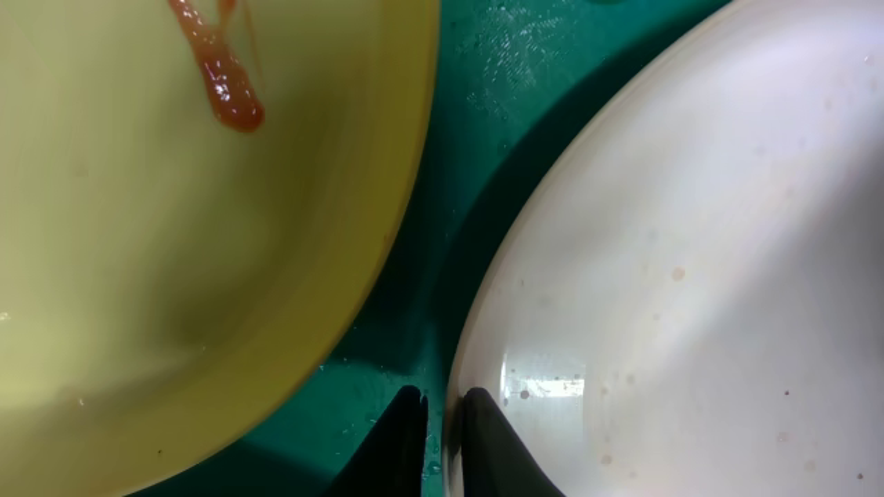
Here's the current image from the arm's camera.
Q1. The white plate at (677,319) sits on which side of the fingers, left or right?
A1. right

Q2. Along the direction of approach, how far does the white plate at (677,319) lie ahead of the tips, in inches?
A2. 0.7

